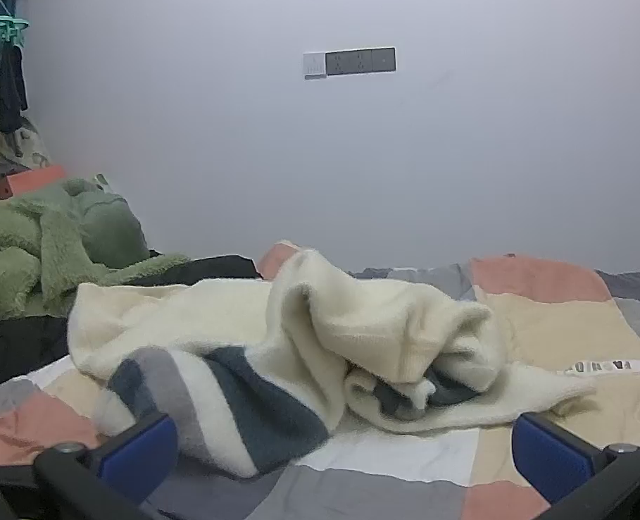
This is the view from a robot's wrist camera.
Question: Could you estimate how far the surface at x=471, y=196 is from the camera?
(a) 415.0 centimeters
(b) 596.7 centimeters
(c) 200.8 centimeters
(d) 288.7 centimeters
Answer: (c)

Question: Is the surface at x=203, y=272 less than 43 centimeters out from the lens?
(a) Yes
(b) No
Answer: (b)

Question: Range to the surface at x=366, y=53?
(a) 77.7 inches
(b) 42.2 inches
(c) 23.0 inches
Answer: (a)

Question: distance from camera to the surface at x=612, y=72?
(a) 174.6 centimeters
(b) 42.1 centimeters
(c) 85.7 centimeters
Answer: (a)

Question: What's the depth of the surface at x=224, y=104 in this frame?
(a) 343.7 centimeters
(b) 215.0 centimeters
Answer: (b)

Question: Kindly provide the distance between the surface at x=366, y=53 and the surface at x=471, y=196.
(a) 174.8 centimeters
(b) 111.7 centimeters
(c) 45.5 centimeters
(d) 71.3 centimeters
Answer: (d)

